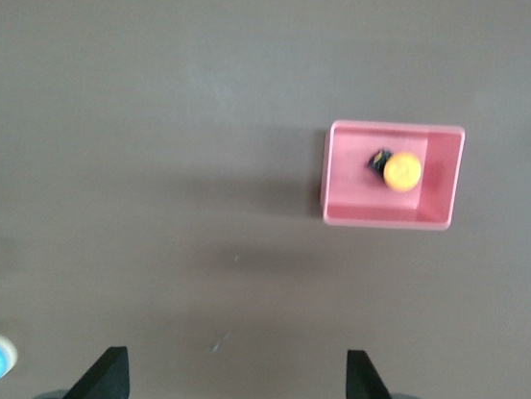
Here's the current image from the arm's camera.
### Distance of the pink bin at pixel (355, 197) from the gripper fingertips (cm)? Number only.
35.1

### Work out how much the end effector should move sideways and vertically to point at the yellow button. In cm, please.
15.7 to the right; 9.0 up

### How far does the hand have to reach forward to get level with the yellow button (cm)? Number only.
23.6

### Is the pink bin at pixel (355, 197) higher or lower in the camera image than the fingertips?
higher

